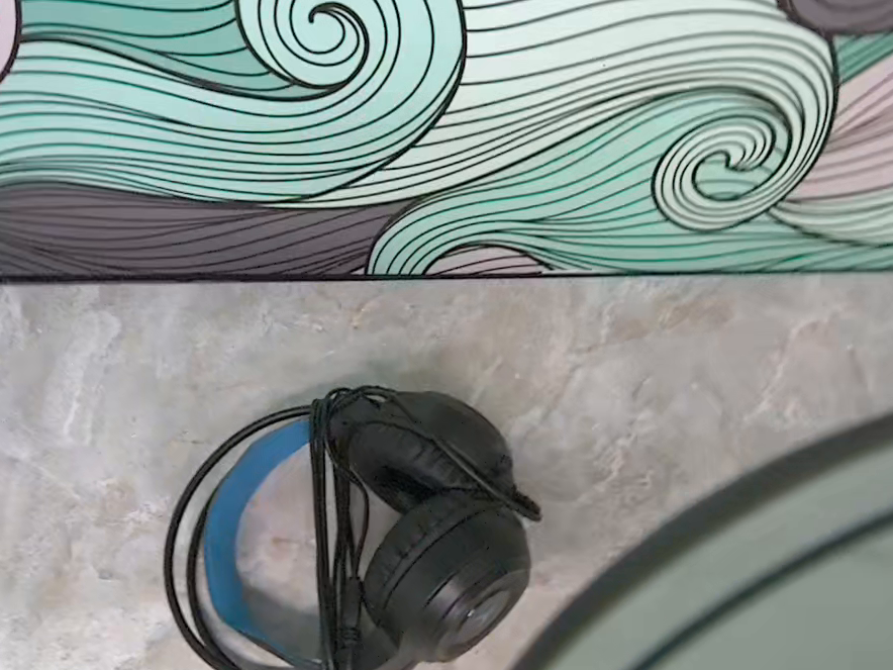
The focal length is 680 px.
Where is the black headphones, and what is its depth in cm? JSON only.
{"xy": [413, 451], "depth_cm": 38.8}
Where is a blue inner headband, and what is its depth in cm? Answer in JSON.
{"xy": [265, 455], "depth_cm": 45.8}
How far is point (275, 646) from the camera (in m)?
0.405
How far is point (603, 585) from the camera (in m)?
0.048
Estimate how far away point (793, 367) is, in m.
0.520
